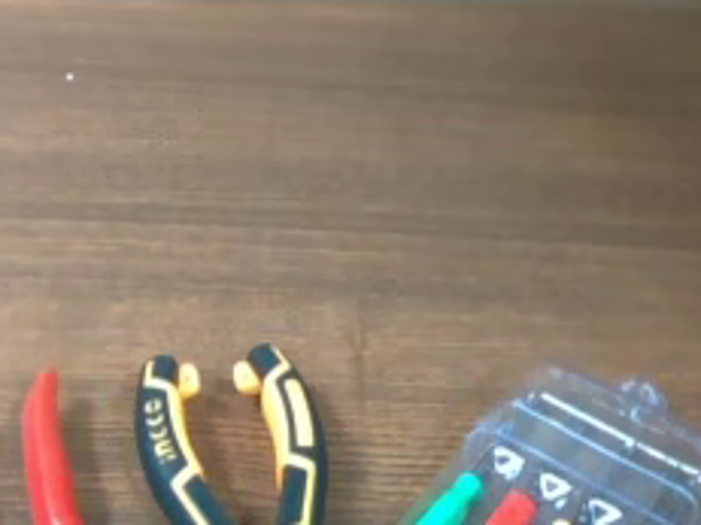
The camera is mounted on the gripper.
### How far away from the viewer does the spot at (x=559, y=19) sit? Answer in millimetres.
Roughly 610 mm from the viewpoint.

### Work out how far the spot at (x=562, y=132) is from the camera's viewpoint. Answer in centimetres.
The camera is 50.2 cm from the spot at (x=562, y=132).

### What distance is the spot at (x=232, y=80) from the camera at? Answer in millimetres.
514 mm or so.

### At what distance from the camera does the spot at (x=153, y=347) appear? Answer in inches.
13.7 in, roughly.

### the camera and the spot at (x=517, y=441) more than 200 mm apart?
yes

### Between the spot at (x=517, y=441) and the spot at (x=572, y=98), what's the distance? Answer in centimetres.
Roughly 27.0 cm.

